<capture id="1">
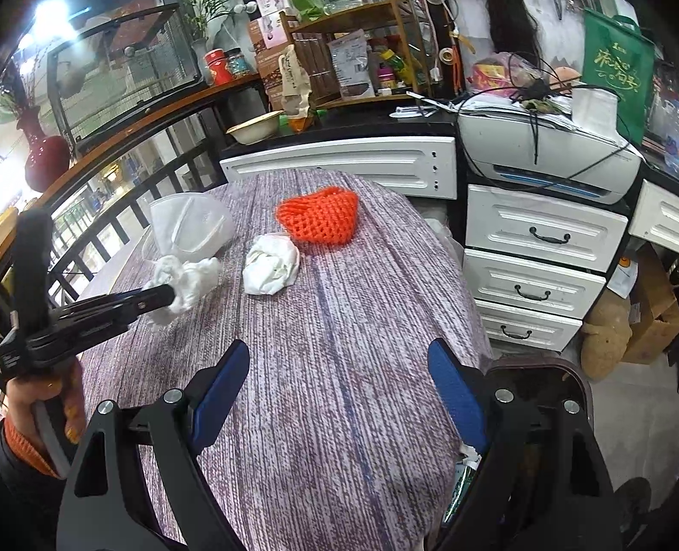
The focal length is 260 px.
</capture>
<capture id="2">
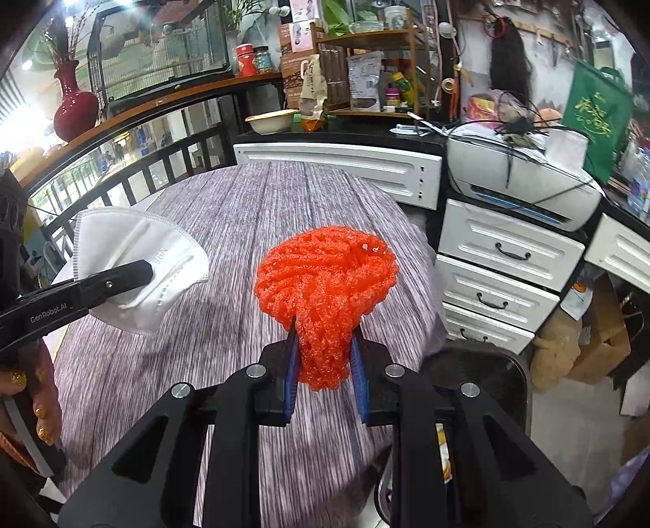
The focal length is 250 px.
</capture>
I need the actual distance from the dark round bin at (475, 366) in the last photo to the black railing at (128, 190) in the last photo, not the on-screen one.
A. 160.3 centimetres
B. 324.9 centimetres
A

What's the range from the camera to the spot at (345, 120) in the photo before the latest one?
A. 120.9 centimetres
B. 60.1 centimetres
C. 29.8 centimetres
B

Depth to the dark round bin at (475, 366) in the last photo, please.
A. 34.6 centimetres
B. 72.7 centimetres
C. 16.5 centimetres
A

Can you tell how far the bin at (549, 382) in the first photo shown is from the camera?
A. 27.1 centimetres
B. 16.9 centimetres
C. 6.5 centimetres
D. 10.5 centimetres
A

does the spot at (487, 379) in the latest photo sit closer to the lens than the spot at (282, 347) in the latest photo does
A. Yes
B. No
B

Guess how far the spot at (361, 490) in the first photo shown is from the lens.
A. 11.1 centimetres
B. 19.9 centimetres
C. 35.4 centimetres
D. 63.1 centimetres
A

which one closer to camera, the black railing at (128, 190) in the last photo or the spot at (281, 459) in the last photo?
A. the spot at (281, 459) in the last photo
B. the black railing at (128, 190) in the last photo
A

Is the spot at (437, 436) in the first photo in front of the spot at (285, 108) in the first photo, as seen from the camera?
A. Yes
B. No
A

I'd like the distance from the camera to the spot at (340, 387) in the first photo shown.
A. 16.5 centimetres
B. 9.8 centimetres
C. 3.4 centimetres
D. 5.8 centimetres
A

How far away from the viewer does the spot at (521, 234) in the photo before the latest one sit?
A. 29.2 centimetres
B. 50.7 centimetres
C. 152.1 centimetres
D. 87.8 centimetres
B

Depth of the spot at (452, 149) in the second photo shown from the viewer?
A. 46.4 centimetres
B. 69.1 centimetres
A

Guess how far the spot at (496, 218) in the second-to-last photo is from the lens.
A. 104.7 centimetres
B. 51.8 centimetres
B

